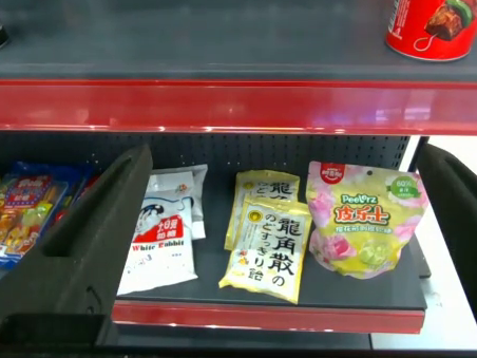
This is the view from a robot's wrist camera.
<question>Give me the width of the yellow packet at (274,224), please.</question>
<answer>Something like 12.1 cm.</answer>
